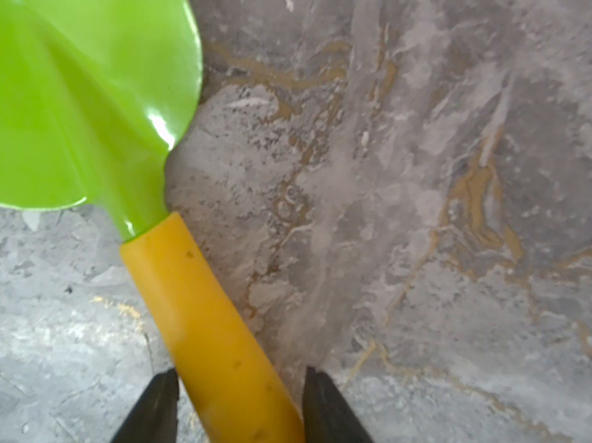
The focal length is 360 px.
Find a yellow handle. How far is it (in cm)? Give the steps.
Pixel: (234, 386)
Opposite edges: (187, 390), (263, 352)
Apparent span = sqrt((263 - 187)^2 + (390 - 352)^2) = 85 px
Actual span: about 2.0 cm
Distance = focal length * actual span / apparent span = 360 * 2.0 / 85 = 8.5 cm
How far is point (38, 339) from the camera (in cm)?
10.9
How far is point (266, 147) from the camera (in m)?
0.10
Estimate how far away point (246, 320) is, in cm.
10.7
